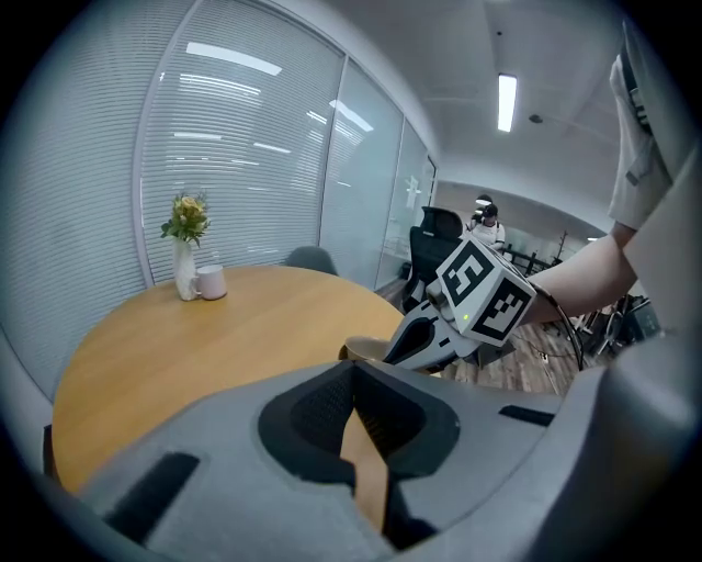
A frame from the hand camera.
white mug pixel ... x=211, y=282
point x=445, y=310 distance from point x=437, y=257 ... 989 millimeters.
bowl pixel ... x=364, y=350
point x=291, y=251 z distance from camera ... 1095 millimeters.
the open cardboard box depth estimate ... Not visible.
